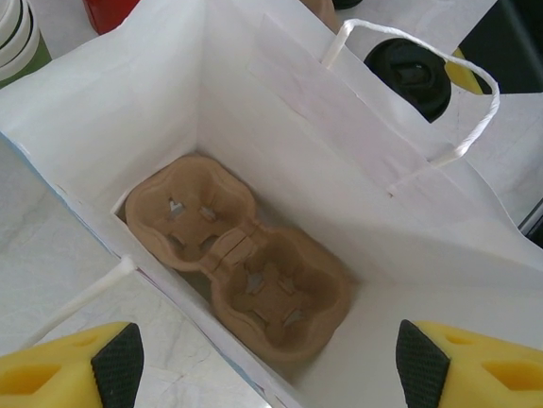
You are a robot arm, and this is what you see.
Question: Give me the range from the camera to the bag at <281, 95>. [centimeters]
Answer: 20.1 centimetres

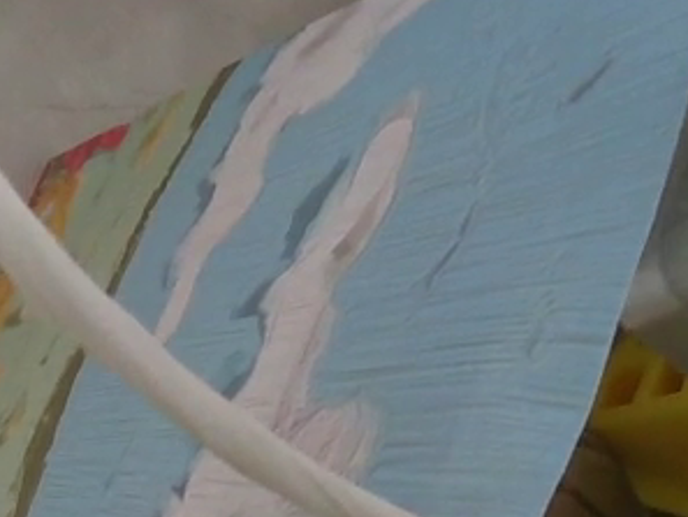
Question: Give me the range from the camera to pixel <75, 66>. [centimeters]
Answer: 35.6 centimetres

